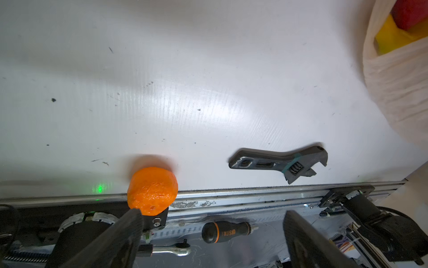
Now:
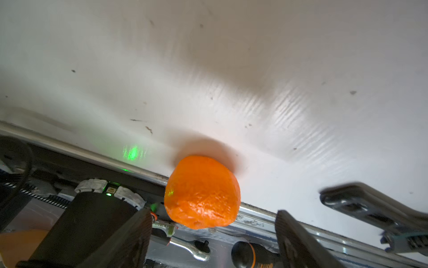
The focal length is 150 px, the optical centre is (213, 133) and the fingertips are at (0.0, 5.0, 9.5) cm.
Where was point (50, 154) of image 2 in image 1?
[31, 211]
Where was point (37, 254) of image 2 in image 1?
out of view
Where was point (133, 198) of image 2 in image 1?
[108, 217]
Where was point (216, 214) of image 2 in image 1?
[158, 195]
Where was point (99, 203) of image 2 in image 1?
[81, 230]
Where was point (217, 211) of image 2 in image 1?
[159, 192]
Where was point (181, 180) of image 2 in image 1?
[133, 184]
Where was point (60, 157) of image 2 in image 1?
[40, 209]
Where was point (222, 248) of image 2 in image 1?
[198, 239]
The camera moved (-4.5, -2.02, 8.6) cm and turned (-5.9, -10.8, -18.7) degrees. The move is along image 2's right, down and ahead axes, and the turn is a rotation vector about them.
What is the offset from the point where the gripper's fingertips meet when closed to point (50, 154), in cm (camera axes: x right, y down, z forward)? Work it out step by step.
Match in image 1: (31, 211)
Lens distortion: small
Without the rotation = (31, 211) rotated by (5.9, 10.8, 18.7) degrees = (82, 136)
Parallax in x = 82 - 50 = 32 px
Pixels from centre = 82 - 213 = -131 px
Depth = (focal length × move right - pixels from centre × move ahead) / parallax = (150 × (-4.5) - (-131) × 8.6) / 32 = (-675 - (-1126.6)) / 32 = 451.6 / 32 = 14.1 cm
Right of the camera ≈ -15.5 cm
Down from the camera ≈ 1.9 cm
Offset = (right, down, depth) - fingertips = (-15.5, 1.9, 14.1) - (0.0, 5.0, 9.5) = (-15.5, -3.1, 4.6) cm
Between the fingers? no
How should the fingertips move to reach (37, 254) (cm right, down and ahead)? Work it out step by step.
Match in image 1: out of view, so can't triangulate
Estimated depth ≈ 11.3 cm
Right of the camera ≈ -13.3 cm
Down from the camera ≈ 8.6 cm
Offset = (right, down, depth) - fingertips = (-13.3, 8.6, 11.3) - (0.0, 5.0, 9.5) = (-13.3, 3.6, 1.8) cm
Between the fingers? no
